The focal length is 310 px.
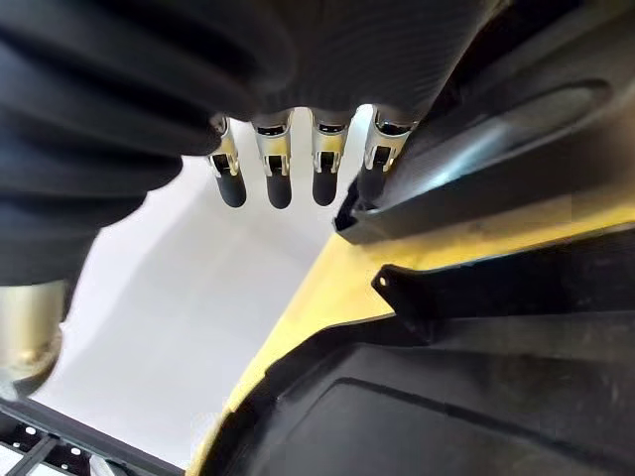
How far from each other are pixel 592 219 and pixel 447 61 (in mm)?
125

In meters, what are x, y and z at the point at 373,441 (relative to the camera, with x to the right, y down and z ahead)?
(0.031, 0.083, 0.139)

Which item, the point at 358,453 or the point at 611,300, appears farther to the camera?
the point at 358,453

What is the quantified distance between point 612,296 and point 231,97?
4.95 inches

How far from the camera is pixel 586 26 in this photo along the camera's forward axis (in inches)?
8.19

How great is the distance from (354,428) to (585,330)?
10.2 centimetres

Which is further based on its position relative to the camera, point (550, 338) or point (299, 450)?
point (299, 450)

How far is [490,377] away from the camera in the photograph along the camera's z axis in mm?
97

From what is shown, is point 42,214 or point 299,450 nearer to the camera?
point 42,214

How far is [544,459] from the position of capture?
92mm

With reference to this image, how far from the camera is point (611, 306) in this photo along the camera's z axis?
10.0cm

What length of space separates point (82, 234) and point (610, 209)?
0.647ft

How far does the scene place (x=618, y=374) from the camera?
0.295ft

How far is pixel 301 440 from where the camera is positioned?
0.195 meters

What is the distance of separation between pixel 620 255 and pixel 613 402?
4.2cm

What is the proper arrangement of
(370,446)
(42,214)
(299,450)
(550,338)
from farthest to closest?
1. (299,450)
2. (370,446)
3. (550,338)
4. (42,214)

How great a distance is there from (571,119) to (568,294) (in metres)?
0.132

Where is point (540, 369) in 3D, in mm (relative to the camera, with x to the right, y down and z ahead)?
(68, 33, 90)

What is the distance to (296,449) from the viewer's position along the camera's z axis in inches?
7.75

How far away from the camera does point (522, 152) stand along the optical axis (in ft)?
0.482

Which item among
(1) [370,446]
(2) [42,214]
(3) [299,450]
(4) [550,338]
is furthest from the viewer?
(3) [299,450]

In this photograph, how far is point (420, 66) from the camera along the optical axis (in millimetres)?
67

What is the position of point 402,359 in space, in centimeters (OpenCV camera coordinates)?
(4.2, 4.4, 13.1)
